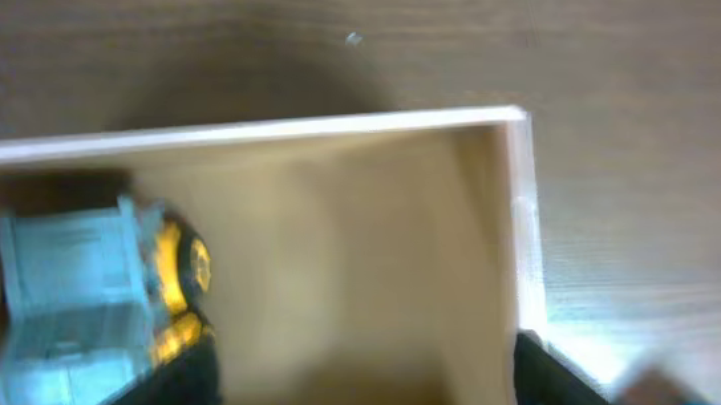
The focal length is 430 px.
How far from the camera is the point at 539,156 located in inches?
9.56

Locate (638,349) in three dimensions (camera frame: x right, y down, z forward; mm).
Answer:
(163, 87, 255)

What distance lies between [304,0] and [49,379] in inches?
7.78

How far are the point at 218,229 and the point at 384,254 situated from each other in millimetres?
88

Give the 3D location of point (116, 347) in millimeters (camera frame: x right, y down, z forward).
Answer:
(-82, 49, 142)

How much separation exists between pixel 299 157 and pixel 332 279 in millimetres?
67

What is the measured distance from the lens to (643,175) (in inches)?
9.92

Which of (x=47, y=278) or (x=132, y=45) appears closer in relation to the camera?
(x=47, y=278)

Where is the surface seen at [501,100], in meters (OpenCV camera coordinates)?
(0.078, -0.056, 0.239)

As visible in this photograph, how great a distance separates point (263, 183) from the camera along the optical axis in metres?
0.222

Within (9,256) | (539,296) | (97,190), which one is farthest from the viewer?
(539,296)

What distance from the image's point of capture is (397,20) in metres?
0.230

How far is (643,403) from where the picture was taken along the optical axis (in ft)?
0.841

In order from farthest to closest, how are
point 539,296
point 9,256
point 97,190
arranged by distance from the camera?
point 539,296
point 97,190
point 9,256

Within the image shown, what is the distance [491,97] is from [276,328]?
0.559 feet

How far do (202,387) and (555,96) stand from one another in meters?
0.233

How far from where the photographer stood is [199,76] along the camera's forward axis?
217 millimetres

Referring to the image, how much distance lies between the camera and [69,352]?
0.141 meters

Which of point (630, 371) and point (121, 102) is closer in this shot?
point (121, 102)

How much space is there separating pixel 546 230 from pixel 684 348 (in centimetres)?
11.5

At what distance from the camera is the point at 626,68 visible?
0.815ft

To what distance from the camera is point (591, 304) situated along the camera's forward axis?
0.820 ft
